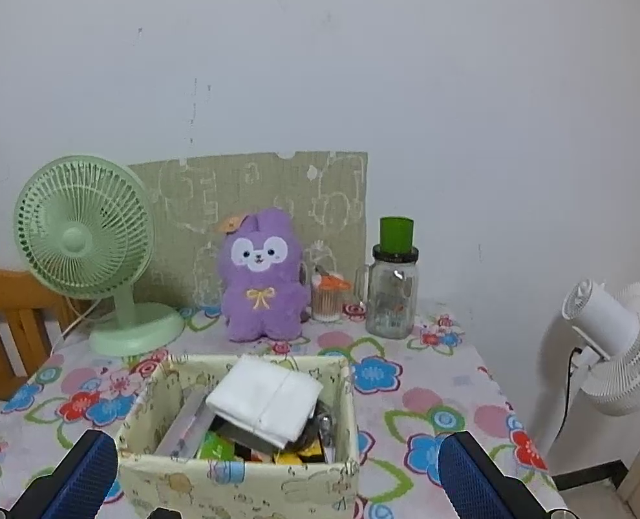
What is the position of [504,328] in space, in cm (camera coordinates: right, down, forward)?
(40.5, 13.5, 79.4)

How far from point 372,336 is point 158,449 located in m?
0.404

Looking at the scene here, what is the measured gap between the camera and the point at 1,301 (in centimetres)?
67.5

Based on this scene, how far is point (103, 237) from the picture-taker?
1.543 feet

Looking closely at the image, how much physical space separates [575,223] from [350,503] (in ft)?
2.457

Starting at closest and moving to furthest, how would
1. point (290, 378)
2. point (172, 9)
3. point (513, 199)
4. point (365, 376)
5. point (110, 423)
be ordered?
point (290, 378) < point (110, 423) < point (365, 376) < point (172, 9) < point (513, 199)

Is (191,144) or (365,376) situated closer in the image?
(365,376)

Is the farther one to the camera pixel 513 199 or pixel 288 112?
pixel 513 199

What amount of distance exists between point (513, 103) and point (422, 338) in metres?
0.474

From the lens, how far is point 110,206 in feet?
1.521

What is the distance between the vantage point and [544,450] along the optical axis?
2.382 ft

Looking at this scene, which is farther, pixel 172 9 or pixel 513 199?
pixel 513 199

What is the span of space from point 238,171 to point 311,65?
0.744ft

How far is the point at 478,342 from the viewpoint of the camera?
799 mm

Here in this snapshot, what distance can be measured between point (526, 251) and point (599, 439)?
78.0cm

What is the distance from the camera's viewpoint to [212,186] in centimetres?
68.0

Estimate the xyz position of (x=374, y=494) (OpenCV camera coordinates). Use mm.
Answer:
(57, 220, 329)

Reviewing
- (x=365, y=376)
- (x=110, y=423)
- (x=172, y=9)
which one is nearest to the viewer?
(x=110, y=423)

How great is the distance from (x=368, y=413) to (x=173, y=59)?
2.096ft

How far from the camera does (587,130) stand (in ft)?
2.180

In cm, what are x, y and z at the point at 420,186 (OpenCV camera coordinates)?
(18.2, -13.4, 69.8)

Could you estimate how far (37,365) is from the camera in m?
0.732

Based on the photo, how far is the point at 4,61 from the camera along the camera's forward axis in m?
0.549
